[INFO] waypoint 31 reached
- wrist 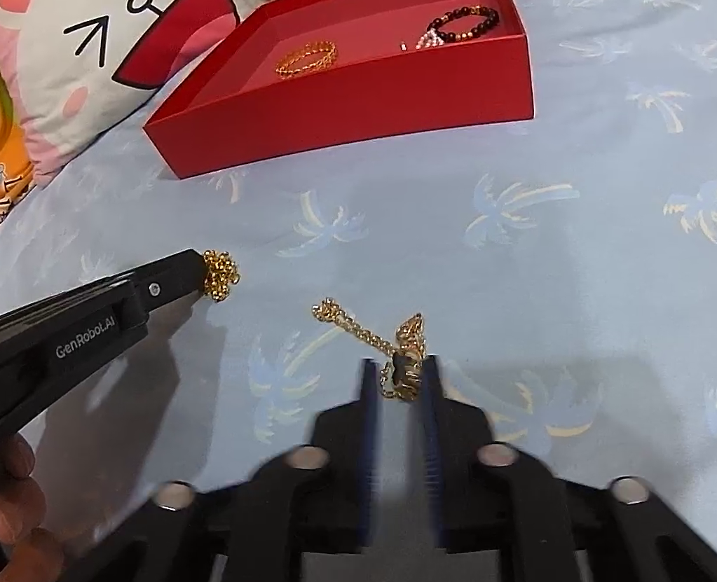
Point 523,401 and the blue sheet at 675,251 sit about 8 cm from each other.
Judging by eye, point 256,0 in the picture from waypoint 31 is 54 cm from the camera.
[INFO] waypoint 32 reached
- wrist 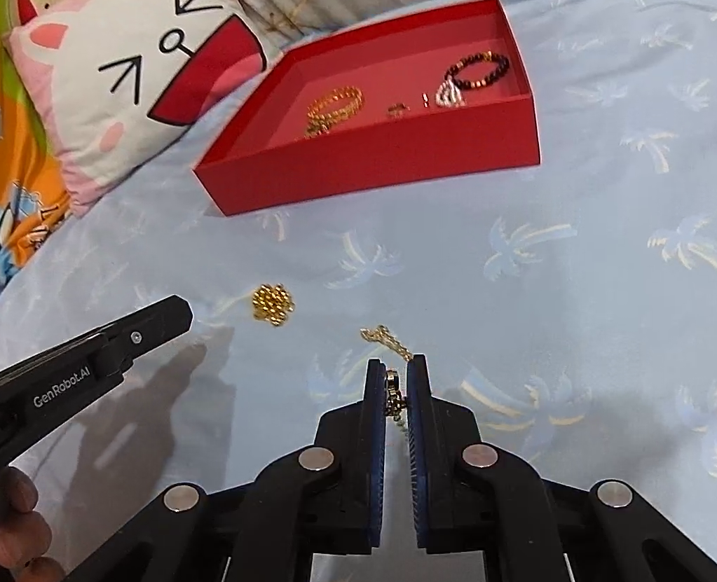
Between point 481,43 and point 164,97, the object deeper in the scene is point 164,97.
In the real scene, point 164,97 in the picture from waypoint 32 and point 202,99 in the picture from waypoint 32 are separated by 5 cm, point to point.
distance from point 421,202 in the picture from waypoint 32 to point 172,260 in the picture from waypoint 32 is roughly 20 cm
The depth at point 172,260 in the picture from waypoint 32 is 32 cm.
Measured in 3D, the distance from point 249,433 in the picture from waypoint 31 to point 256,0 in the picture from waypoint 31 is 64 cm.
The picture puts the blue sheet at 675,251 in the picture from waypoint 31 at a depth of 13 cm.
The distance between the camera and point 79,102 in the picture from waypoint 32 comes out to 44 cm.
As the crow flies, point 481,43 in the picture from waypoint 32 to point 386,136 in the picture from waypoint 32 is 24 cm.
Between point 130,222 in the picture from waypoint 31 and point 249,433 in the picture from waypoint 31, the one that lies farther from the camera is point 130,222 in the picture from waypoint 31.
